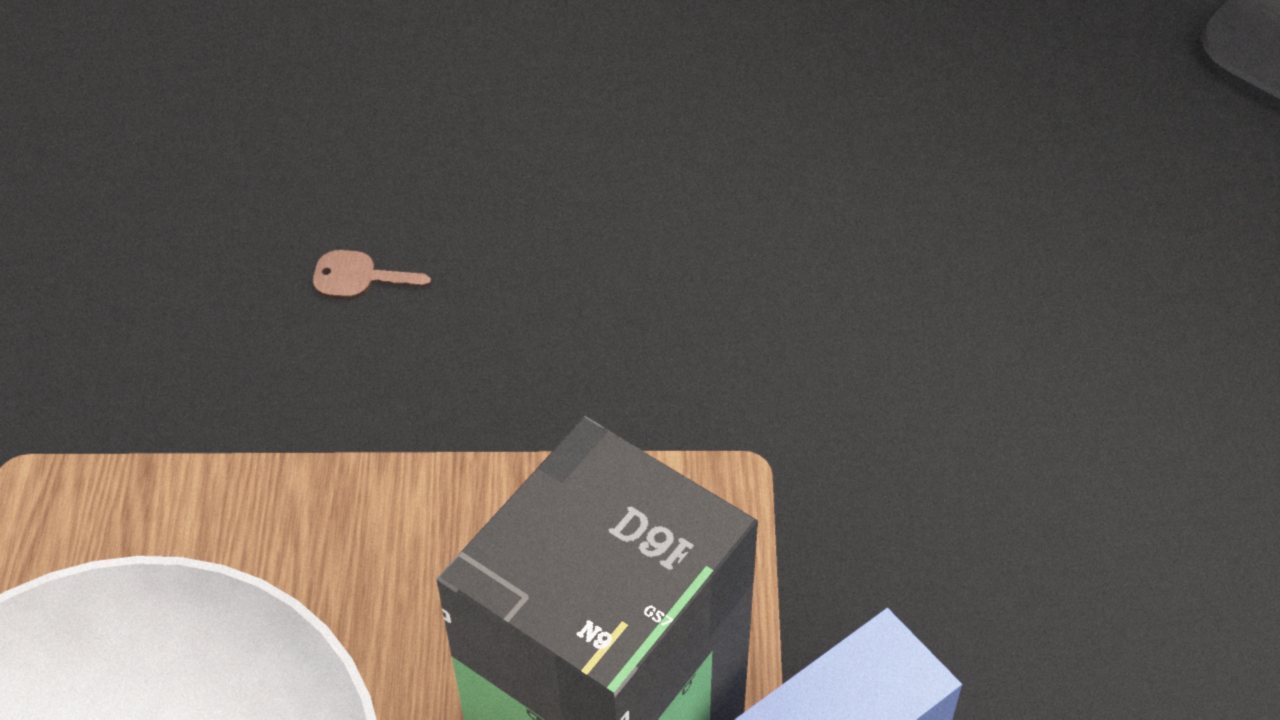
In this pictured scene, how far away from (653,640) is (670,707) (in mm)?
51

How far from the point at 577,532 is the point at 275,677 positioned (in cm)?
15.8

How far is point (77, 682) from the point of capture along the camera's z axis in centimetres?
65.8

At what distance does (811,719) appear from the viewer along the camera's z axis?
1.970 ft

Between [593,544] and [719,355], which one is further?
[719,355]

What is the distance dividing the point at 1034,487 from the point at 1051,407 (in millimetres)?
39

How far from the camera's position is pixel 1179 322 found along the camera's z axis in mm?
763

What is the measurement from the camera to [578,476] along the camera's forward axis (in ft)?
1.853

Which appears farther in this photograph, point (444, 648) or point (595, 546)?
point (444, 648)

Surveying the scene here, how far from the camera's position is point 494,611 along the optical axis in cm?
53.8

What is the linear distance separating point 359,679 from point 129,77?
1.168 feet

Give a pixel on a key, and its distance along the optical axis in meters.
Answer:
(357, 275), 0.779 meters

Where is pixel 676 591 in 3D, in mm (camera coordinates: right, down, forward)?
(11, 67, 541)

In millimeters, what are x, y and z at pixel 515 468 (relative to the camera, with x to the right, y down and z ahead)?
(-48, 42, 723)

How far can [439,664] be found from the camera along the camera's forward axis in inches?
26.52

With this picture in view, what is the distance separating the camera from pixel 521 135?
830mm

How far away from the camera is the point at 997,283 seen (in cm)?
77.6

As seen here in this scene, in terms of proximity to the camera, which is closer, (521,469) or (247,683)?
(247,683)
